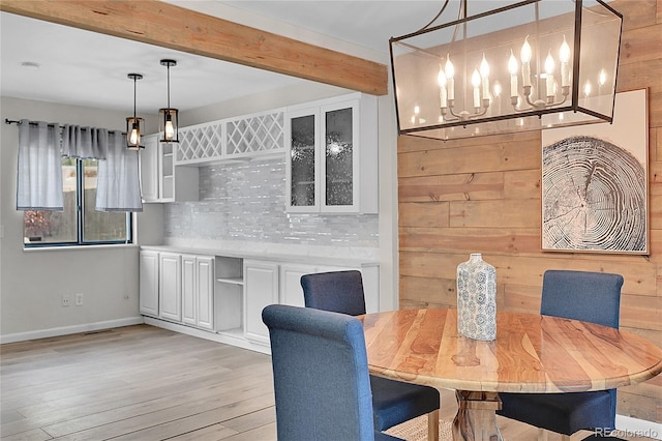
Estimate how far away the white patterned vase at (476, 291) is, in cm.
211.9
